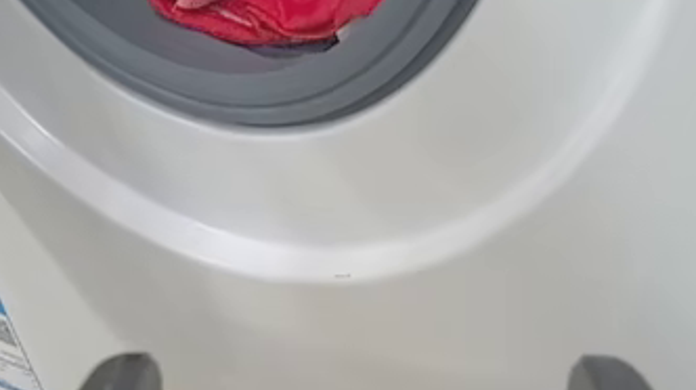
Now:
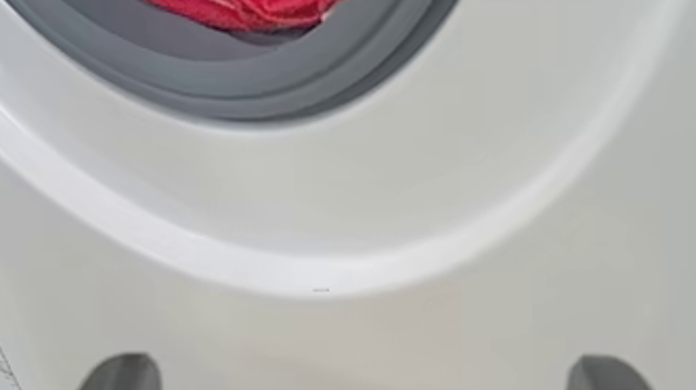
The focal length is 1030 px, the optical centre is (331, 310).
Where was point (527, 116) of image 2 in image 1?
[528, 117]
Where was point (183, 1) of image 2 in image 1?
[203, 19]
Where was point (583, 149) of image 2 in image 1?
[580, 145]
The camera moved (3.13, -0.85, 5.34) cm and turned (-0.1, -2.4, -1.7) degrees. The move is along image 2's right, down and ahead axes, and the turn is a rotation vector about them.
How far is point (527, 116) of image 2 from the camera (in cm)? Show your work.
Match in image 1: (528, 117)
Lens distortion: small
Without the rotation = (528, 117) rotated by (0.1, 2.4, 1.7) degrees = (579, 120)
Disparity in x = 579 - 527 = 52 px
Pixels from centre = 579 - 331 = 248 px
Depth = (focal length * move right - pixels from centre * move ahead) / disparity = (1030 * 3.13 - 248 * 5.34) / 52 = (3223.9 - 1324.32) / 52 = 1899.58 / 52 = 36.5 cm
